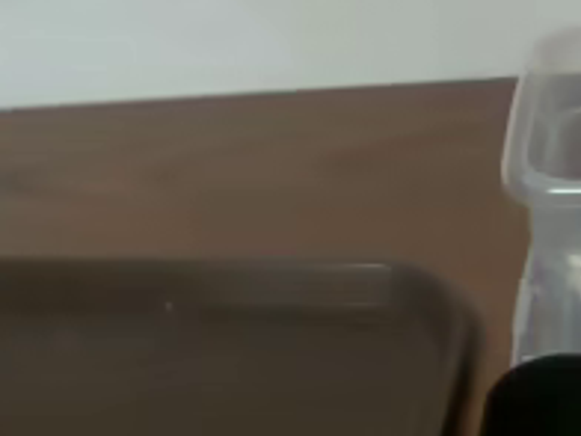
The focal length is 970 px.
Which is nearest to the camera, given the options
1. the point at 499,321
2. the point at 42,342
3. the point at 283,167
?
the point at 499,321

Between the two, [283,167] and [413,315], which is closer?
[413,315]

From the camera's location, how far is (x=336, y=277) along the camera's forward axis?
16.71 inches

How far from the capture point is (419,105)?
0.587m

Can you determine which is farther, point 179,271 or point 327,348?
point 179,271

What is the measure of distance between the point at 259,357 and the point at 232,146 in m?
0.210

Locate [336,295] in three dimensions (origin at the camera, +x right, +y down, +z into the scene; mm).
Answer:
(21, 33, 422)

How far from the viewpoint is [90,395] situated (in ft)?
1.320

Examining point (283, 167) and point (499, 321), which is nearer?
point (499, 321)

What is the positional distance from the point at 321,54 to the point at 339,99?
0.034 m

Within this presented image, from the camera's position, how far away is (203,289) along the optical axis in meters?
0.446

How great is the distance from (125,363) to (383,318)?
0.107 m

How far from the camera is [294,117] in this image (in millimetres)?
606

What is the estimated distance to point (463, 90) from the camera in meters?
0.597

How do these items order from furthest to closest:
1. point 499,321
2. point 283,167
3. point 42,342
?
point 283,167, point 42,342, point 499,321

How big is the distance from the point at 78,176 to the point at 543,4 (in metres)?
0.295

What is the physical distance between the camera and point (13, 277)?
1.583ft

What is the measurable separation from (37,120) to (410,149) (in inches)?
10.57

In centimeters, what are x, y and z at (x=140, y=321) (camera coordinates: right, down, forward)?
(-6.2, 4.5, 43.9)

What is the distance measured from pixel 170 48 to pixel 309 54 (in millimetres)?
92

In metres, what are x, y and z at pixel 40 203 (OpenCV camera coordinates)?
(-0.134, -0.008, 0.567)

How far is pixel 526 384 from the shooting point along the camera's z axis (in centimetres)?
30.0

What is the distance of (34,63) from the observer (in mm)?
682
